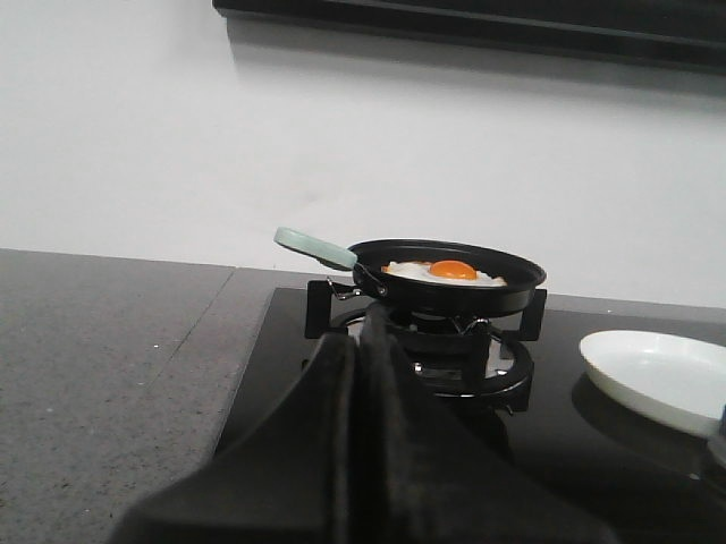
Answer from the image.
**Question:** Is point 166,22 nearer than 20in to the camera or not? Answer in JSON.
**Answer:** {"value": false}

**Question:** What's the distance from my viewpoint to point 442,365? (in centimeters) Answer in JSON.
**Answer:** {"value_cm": 43.4}

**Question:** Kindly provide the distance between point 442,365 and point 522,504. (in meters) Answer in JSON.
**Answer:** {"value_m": 0.383}

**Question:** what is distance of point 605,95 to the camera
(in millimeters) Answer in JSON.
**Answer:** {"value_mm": 726}

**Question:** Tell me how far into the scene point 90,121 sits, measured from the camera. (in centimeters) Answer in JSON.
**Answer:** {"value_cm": 69.6}

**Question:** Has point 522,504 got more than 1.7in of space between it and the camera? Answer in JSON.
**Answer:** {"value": true}

